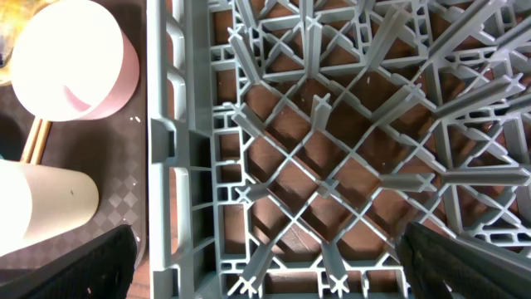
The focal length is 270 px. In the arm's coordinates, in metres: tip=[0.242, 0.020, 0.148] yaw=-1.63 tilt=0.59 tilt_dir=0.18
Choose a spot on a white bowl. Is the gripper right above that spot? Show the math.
White bowl: at (70, 62)
Going straight down, the gripper lands at: (289, 211)
Offset right in the image: about -0.240 m
Offset up in the image: about 0.156 m
Image right, in the arm's axes = (cos(yaw), sin(yaw)) = (cos(-1.63), sin(-1.63)) = (-0.059, -0.998)
Image up, in the arm's axes = (-sin(yaw), cos(yaw)) = (0.998, -0.059)
Move = offset right * image right + offset up * image up = -0.240 * (-0.059, -0.998) + 0.156 * (0.998, -0.059) = (0.170, 0.230) m
New position = tip + move = (0.242, 0.020) + (0.170, 0.230) = (0.412, 0.250) m
Distance to move = sqrt(0.170^2 + 0.230^2) = 0.286 m
Lined up (within 0.02 m)? 0.286 >= 0.02, so no
